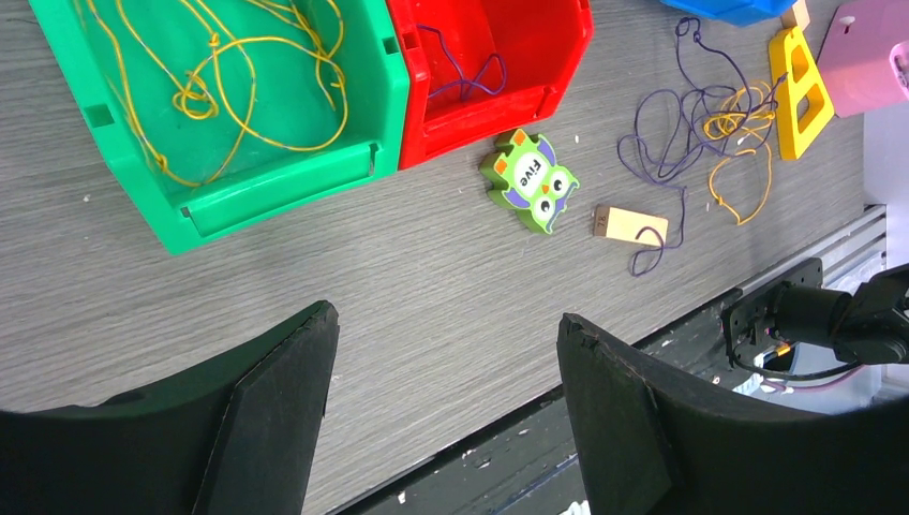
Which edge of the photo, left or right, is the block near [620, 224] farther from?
left
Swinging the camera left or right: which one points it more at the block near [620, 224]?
right
